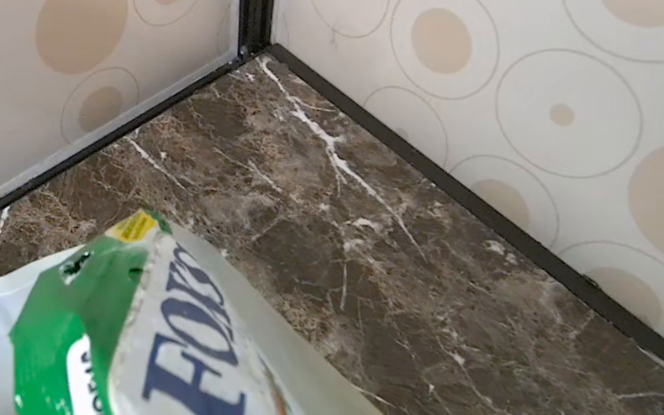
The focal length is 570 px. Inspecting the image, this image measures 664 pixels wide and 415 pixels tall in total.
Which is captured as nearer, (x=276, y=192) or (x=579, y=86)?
(x=579, y=86)

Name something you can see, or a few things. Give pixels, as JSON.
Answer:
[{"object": "green snack packet", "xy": [89, 371]}]

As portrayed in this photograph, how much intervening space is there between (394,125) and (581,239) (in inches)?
7.42

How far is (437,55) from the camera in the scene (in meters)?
0.57

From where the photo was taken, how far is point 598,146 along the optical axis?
520 millimetres

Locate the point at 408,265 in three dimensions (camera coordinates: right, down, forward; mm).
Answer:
(58, 46, 535)

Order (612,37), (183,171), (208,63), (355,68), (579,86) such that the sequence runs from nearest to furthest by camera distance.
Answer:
(612,37), (579,86), (183,171), (355,68), (208,63)

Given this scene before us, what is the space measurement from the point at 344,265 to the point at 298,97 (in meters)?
0.20

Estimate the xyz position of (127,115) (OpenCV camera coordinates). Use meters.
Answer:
(-0.241, -0.104, 0.639)

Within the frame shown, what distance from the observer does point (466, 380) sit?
48.7 cm

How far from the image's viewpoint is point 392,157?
602 mm

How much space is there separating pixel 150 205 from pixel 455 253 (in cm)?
27.3

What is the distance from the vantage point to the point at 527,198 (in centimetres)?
58.5

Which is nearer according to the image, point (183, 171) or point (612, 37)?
point (612, 37)

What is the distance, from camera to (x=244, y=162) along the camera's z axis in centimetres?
56.9

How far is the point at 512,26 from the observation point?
20.06 inches

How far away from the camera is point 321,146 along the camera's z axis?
59.6 cm

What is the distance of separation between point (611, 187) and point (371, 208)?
0.577ft
